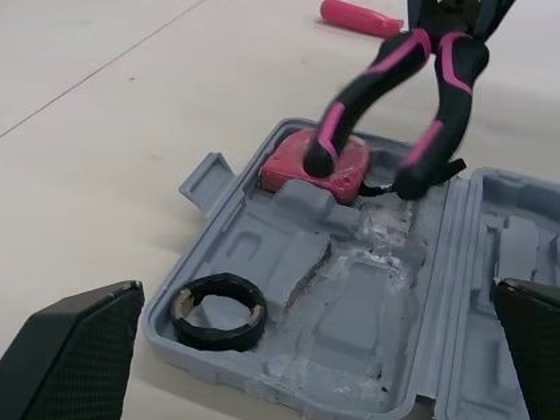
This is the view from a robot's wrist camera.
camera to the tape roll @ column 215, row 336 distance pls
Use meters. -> about 0.219 meters
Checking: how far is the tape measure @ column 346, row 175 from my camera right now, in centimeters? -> about 31.0 centimeters
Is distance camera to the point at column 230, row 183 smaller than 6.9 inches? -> no
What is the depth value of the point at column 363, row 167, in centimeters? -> about 32.0 centimeters
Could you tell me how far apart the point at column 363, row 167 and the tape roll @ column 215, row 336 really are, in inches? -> about 5.9 inches
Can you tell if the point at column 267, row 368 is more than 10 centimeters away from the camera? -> yes
